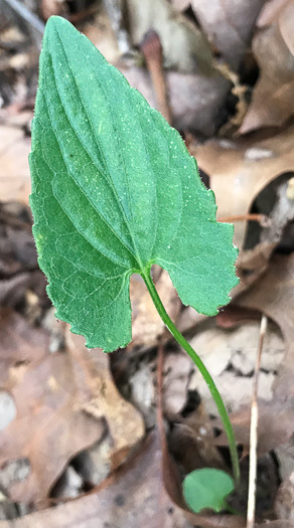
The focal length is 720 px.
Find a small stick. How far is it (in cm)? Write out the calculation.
Position in the image: (255, 431)
Edge pixels: (249, 526), (263, 315)
Span in pixels = sqrt((263 - 249)^2 + (526 - 315)^2) = 211 px
Real span: about 4.8 cm
Depth = focal length * real span / span in pixels = 720 * 4.8 / 211 = 16.4 cm
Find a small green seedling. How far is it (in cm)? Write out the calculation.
Position in the image: (119, 210)
Edge pixels: (54, 17), (219, 504)
Span in pixels = sqrt((219 - 54)^2 + (504 - 17)^2) = 514 px
Real span: about 9.6 cm
Depth = focal length * real span / span in pixels = 720 * 9.6 / 514 = 13.4 cm
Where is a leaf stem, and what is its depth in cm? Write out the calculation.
Position in the image: (202, 371)
Edge pixels: (144, 273), (239, 480)
Span in pixels = sqrt((239 - 144)^2 + (480 - 273)^2) = 228 px
Real span: about 4.6 cm
Depth = focal length * real span / span in pixels = 720 * 4.6 / 228 = 14.5 cm
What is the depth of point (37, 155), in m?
0.129
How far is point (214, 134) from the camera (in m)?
0.213
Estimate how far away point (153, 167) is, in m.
0.134
